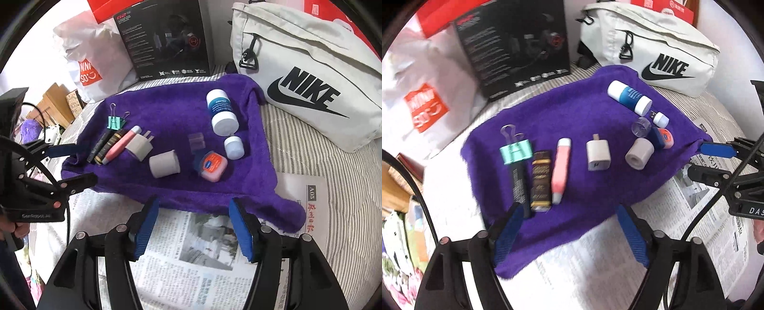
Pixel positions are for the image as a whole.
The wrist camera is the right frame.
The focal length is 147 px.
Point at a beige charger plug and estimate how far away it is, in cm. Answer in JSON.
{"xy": [598, 155], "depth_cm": 16.8}
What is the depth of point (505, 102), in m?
0.284
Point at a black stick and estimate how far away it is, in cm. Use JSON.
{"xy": [519, 188], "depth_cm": 17.4}
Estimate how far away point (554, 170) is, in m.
0.181
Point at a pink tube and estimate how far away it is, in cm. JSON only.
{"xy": [561, 172], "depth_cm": 17.9}
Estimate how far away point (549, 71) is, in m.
0.285
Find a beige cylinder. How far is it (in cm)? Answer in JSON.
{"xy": [639, 153], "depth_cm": 16.4}
